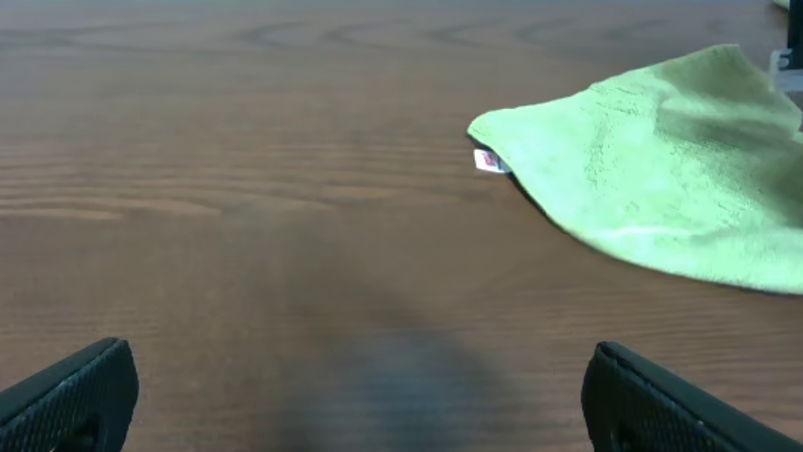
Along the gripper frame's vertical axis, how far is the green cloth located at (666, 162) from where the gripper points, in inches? down: 2.5 inches
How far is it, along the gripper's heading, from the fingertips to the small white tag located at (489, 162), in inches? 10.7 inches
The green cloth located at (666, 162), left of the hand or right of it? right
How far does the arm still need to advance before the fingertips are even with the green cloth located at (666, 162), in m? 0.254 meters
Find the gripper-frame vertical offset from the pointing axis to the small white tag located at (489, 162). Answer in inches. down: 2.8 inches
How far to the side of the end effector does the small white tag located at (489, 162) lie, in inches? right: 3.9 inches
